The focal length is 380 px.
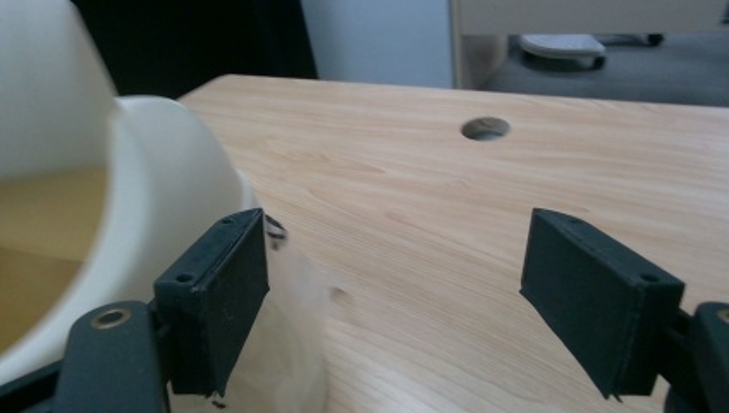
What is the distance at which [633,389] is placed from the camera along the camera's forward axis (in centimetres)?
6.7

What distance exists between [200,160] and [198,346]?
7.1cm

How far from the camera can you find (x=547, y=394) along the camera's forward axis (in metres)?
0.19

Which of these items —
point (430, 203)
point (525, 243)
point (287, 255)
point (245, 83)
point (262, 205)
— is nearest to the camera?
point (287, 255)

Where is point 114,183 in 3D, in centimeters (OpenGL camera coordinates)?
(-6.6, 0.6, -9.8)

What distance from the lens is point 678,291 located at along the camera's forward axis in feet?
0.20

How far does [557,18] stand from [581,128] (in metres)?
1.14

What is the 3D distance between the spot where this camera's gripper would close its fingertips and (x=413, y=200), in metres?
0.21

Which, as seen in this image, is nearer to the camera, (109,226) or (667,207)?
(109,226)

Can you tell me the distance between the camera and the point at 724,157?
0.28 meters

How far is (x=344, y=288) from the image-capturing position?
263 millimetres

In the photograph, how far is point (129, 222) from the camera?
9.5 centimetres

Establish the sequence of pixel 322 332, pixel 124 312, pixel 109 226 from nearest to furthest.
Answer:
1. pixel 124 312
2. pixel 109 226
3. pixel 322 332

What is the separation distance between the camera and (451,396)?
0.20 meters

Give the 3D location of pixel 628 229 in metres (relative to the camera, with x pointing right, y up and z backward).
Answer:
(0.179, -0.016, -0.251)

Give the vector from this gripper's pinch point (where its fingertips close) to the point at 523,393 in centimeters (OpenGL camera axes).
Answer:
(7.3, -8.9, -7.7)

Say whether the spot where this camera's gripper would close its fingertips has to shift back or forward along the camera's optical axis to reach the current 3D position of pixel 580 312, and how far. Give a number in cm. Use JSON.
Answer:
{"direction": "back", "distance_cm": 3.7}

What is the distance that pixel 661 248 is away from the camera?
0.772ft

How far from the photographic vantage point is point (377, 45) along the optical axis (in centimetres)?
158.5

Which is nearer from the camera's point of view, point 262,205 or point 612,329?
point 612,329

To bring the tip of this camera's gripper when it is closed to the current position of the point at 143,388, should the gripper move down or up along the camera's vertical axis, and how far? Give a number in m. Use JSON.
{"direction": "down", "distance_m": 0.017}

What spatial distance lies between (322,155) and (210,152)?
289 millimetres

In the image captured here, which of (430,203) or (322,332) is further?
(430,203)

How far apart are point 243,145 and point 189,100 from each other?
0.26m

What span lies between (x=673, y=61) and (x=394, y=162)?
1824 millimetres

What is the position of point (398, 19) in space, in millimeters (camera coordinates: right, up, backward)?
(136, 741, -1482)

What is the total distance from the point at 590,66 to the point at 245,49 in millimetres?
1492
